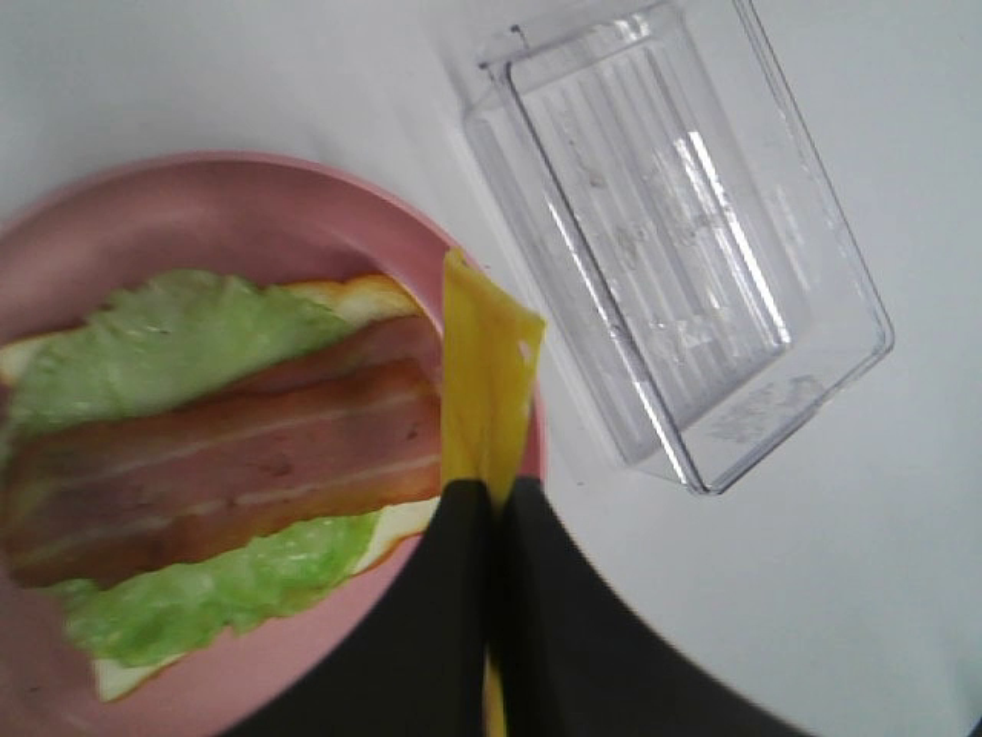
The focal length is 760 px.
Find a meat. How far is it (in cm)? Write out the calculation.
Location: (117, 499)
Opposite edges: (204, 404), (239, 546)
Size in pixels = sqrt((239 - 204)^2 + (546 - 404)^2) = 146 px
Physical size: about 4.4 cm
Depth = focal length * physical size / size in pixels = 760 * 4.4 / 146 = 22.9 cm
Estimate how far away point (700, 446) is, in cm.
33.4
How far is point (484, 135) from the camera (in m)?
0.32
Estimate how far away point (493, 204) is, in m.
0.32
